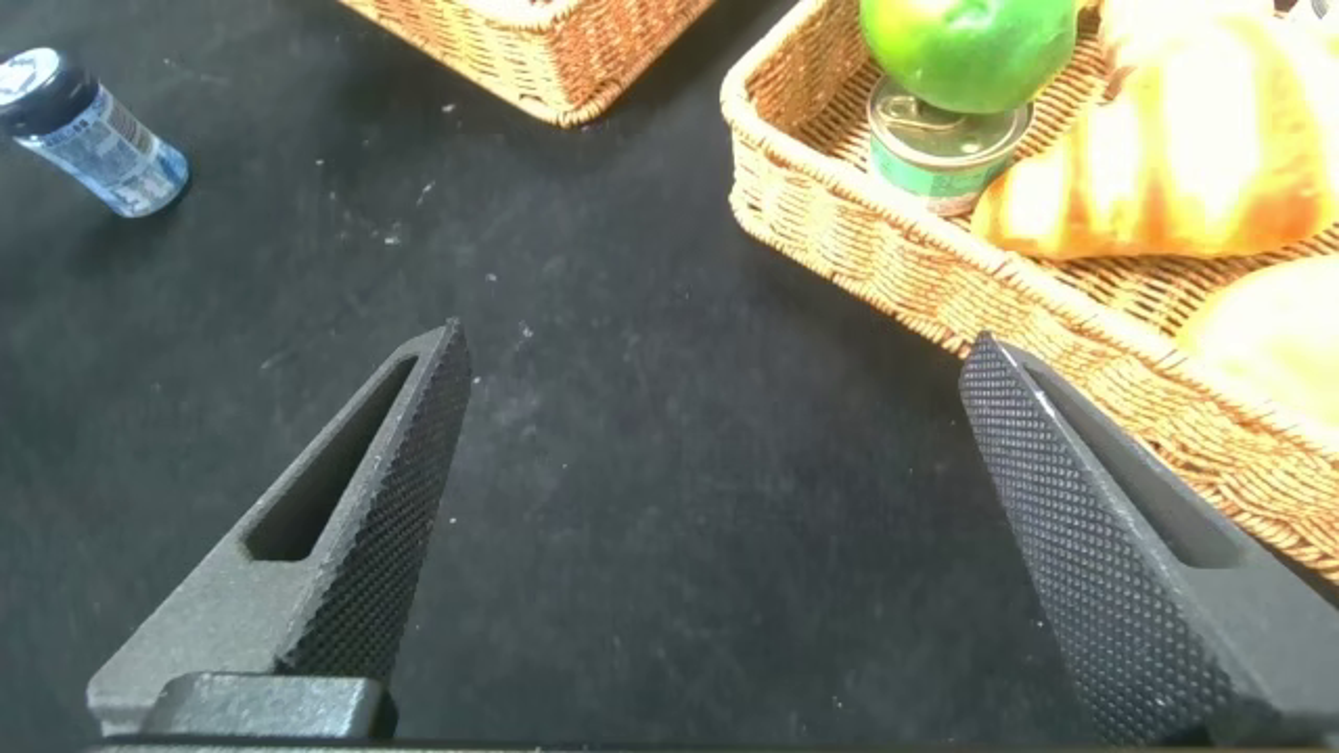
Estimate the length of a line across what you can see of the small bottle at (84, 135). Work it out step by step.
Physical size ≈ 4.8 cm
Opposite edges: (61, 170), (112, 96)
Size in pixels = √((112 − 61)² + (170 − 96)²) = 90 px
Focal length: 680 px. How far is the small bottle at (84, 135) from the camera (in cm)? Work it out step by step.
Depth = focal length × physical size / size in pixels = 680 × 4.8 / 90 = 36.3 cm
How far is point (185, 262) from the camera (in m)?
0.369
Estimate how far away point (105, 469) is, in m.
0.321
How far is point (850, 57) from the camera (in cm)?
33.2
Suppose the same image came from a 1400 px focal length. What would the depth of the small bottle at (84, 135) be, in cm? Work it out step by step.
Depth = focal length × physical size / size in pixels = 1400 × 4.8 / 90 = 74.7 cm
